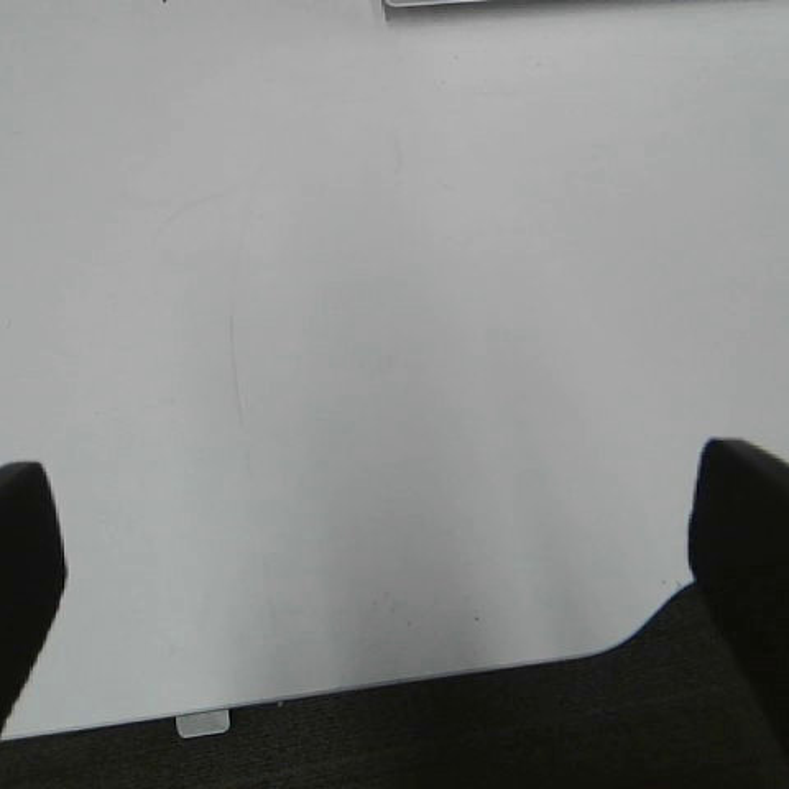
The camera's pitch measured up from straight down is 22 deg.
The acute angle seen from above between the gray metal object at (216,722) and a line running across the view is 5 deg.
